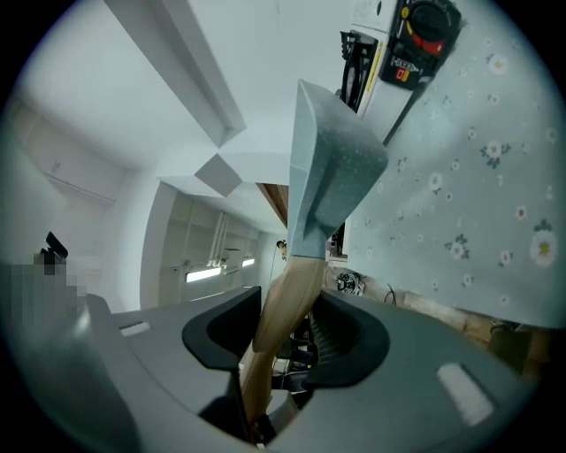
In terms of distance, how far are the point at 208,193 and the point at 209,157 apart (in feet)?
1.380

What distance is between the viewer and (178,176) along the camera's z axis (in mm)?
767

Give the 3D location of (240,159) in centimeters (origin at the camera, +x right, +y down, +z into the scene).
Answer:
(-27.6, -40.9, 77.4)

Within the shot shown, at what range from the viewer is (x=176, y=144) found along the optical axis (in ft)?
2.229

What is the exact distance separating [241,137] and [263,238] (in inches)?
172.47

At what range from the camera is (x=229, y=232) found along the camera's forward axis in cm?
387.7

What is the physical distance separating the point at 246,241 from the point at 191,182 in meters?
4.305

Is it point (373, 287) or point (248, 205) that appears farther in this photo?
point (248, 205)

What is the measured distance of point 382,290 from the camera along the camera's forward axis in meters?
1.155

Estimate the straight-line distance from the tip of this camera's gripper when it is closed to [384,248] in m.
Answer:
0.201

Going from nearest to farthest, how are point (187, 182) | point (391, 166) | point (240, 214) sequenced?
point (391, 166) → point (187, 182) → point (240, 214)

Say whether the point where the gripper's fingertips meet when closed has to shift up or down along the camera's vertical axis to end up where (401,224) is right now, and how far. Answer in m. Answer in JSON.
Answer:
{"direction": "up", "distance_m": 0.053}

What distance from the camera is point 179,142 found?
0.653 meters

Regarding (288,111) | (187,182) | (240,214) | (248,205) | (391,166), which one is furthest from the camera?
(240,214)

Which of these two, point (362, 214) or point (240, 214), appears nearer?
point (362, 214)

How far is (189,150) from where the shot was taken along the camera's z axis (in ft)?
2.453

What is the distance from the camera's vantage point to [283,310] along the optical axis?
7.8 centimetres

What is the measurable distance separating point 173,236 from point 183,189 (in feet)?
5.357

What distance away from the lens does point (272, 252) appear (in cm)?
481.6

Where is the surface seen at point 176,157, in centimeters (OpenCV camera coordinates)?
(-81.2, -50.9, 78.2)

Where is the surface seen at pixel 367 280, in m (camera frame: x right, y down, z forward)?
(1.084, 0.735, 1.476)

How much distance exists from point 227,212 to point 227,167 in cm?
239.9

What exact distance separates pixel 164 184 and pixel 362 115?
1438mm

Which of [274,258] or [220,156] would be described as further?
[274,258]

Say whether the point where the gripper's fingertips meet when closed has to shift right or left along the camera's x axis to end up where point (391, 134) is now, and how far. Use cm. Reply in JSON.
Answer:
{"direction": "right", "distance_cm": 19.7}

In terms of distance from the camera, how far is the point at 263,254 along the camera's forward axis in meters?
4.874

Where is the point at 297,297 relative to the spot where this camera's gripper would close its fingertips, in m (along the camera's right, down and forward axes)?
(0.016, -0.005, -0.027)
